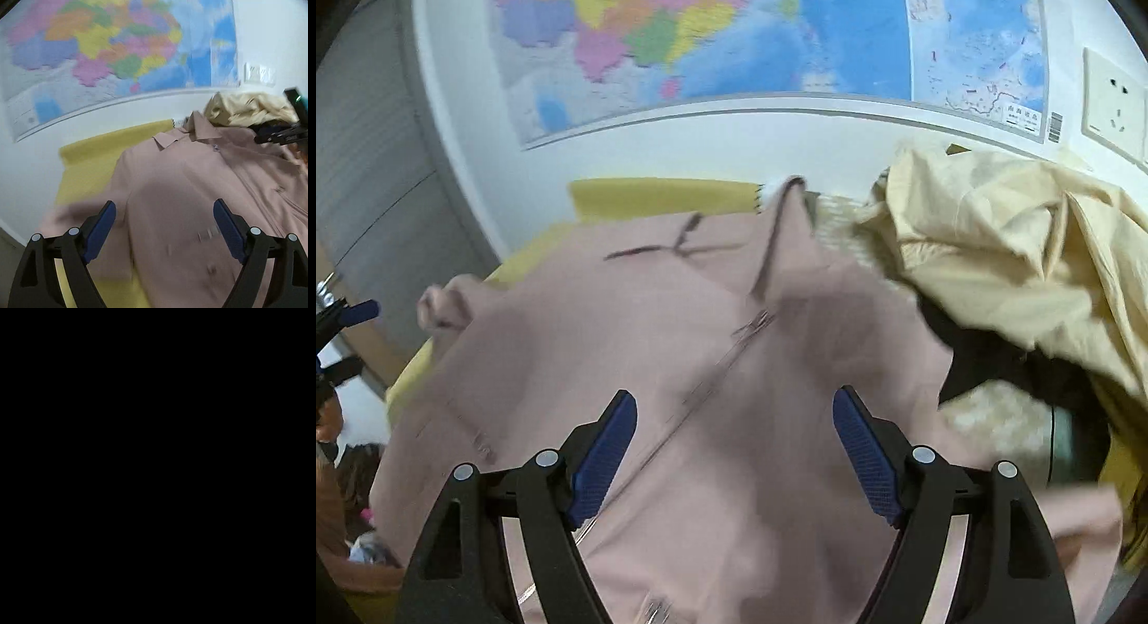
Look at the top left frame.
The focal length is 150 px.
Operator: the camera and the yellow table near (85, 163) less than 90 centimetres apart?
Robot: Yes
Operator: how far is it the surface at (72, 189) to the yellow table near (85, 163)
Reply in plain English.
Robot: Around 11.9 centimetres.
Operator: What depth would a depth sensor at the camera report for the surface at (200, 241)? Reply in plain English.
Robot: Roughly 20.3 centimetres from the viewpoint.
